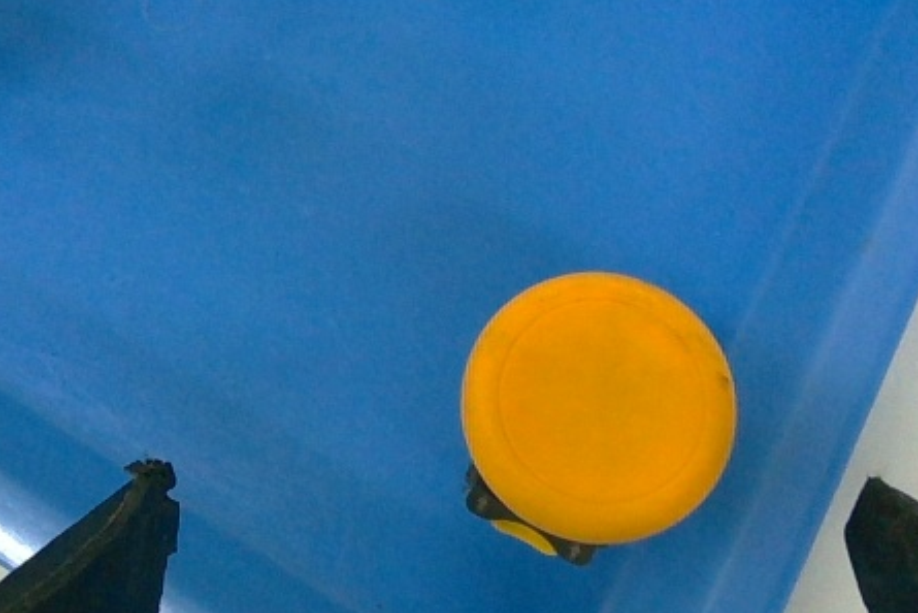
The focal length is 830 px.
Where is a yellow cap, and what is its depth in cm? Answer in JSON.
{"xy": [599, 403], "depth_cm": 11.5}
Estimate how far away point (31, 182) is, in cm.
21.0
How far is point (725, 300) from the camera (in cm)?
19.3
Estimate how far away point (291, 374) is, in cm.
19.3
